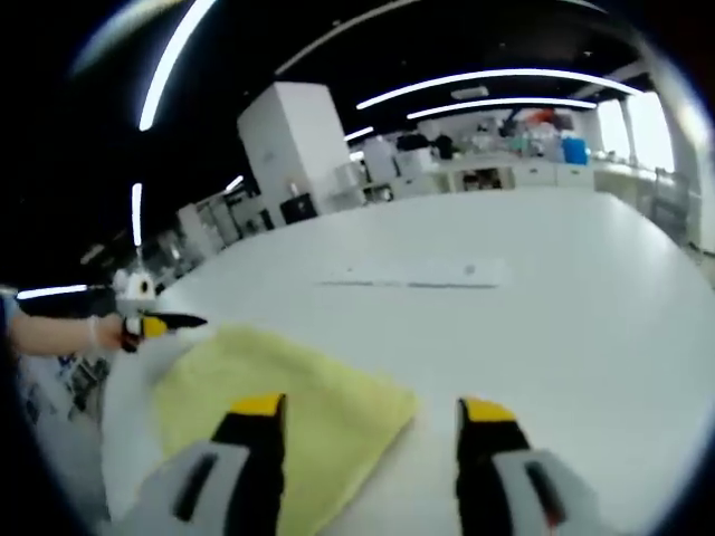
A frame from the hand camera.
What is the distance between the camera and the surface at (488,389), in metres?

About 0.15m

From where this photo was taken, how far away is the surface at (434,348), in metres?

About 0.20m

What's the distance to the surface at (528,118) from the camera position, in metres?

About 3.54m

Can you tell how far the surface at (194,254) is from the camera, in metres?

About 4.50m

What's the straight distance from the surface at (463,219) over to the surface at (528,118), in metres?

About 6.26m

Which object, the surface at (463,219) or the surface at (321,166), has more distance to the camera?

The surface at (321,166)

